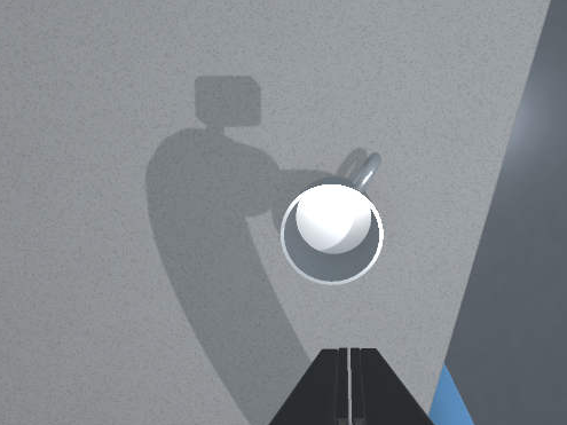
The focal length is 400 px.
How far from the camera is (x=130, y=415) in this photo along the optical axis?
495mm

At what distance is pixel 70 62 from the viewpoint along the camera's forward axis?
1.438ft

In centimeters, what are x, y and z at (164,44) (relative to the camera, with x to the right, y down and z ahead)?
(-11.4, -16.7, 42.2)

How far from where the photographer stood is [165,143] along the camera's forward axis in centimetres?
43.8

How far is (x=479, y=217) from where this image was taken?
0.401m

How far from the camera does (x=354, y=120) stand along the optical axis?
1.329 feet

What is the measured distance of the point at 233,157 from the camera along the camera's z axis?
1.409 ft

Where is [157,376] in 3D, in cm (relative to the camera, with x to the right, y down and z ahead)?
(-14.0, 18.8, 48.2)

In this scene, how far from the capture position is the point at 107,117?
44.2 centimetres

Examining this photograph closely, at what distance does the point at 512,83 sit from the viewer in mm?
376
